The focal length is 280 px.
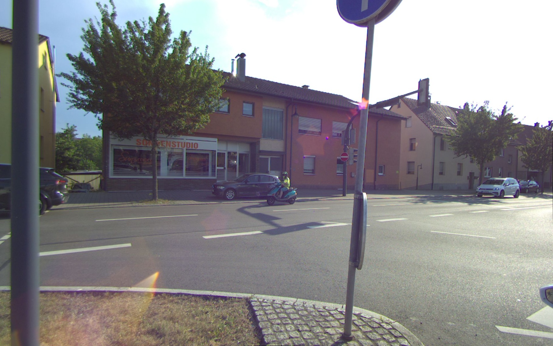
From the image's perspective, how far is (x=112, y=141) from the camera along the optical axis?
650 inches

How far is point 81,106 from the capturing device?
38.6ft

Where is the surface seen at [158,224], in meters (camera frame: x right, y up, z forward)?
(-3.28, -1.30, 7.77)

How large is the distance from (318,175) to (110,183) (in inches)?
599

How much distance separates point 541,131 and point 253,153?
127ft

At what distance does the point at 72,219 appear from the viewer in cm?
809

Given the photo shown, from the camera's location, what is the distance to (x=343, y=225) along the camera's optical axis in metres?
8.26

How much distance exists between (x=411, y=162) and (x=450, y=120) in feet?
25.2

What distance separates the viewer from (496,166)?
37963 millimetres

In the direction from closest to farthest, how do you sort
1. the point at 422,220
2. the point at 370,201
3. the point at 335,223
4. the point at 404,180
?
1. the point at 335,223
2. the point at 422,220
3. the point at 370,201
4. the point at 404,180

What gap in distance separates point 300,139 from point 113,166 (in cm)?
1329

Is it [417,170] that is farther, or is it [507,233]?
[417,170]

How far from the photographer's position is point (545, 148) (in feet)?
113

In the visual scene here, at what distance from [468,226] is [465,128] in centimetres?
2197

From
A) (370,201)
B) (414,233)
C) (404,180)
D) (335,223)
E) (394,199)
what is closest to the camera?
(414,233)

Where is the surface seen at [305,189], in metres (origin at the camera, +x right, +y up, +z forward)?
(2.05, -1.04, 21.35)

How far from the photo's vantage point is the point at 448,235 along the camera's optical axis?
23.5ft

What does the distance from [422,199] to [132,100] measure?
16.7 meters

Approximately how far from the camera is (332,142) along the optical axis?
24714 mm

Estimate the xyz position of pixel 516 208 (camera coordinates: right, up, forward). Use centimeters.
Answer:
(1122, -153, 1337)

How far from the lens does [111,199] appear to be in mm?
13247

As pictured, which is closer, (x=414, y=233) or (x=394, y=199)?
(x=414, y=233)

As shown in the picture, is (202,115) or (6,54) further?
(202,115)
